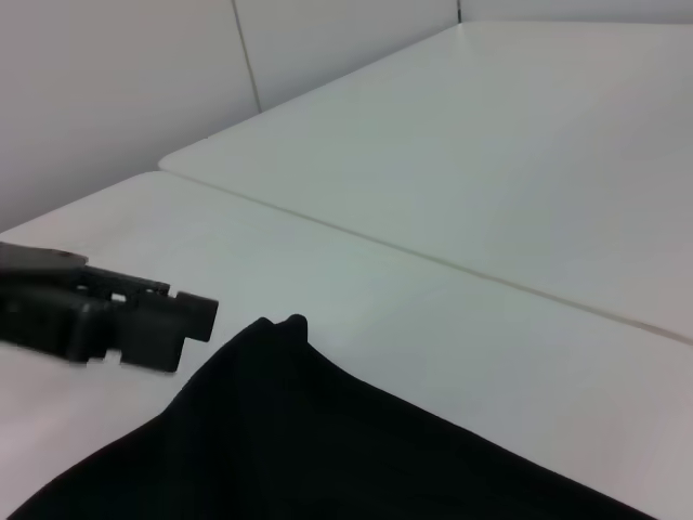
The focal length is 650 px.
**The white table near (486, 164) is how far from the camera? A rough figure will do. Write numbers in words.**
fifty-nine centimetres

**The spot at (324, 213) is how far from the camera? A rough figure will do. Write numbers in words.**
fifty-six centimetres

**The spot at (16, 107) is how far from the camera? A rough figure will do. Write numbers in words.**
sixty-eight centimetres

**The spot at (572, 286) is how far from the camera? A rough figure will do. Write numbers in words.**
forty-one centimetres

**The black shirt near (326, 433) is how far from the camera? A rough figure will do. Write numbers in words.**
thirty-three centimetres

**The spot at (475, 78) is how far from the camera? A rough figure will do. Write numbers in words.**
eighty centimetres

